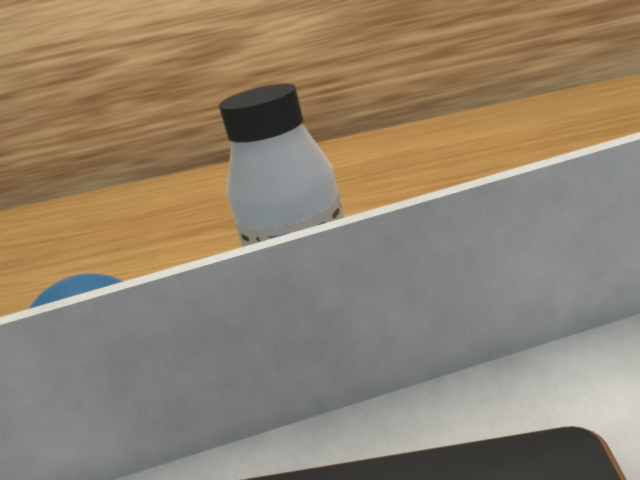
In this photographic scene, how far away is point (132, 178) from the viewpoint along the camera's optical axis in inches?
23.63

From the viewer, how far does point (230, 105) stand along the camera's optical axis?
0.24m

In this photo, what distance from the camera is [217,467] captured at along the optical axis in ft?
0.76

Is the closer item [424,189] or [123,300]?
[123,300]

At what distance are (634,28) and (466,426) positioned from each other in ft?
1.47

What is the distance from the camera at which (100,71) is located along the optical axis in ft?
1.83

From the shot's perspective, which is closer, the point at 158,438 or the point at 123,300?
the point at 123,300

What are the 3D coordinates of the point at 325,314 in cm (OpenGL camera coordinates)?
(0.2, -2.6, -22.9)

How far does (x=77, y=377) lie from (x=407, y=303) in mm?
115

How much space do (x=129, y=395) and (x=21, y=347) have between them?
0.04m

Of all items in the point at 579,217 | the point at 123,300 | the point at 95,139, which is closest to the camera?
the point at 123,300

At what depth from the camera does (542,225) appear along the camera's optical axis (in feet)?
0.76

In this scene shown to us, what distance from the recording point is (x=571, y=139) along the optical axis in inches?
17.37

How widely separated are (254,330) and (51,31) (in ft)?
1.40

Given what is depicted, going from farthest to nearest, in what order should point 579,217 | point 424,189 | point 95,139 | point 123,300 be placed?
point 95,139 → point 424,189 → point 579,217 → point 123,300

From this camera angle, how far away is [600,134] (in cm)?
43.8

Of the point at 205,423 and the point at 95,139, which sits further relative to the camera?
the point at 95,139

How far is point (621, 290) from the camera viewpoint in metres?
0.25

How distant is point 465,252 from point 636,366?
0.07m

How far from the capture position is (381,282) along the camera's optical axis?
0.23 m

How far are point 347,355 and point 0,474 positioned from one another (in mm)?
128

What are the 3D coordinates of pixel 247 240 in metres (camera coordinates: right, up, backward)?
(-0.029, 0.000, -0.259)

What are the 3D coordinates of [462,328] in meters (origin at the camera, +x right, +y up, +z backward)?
(0.053, -0.033, -0.243)
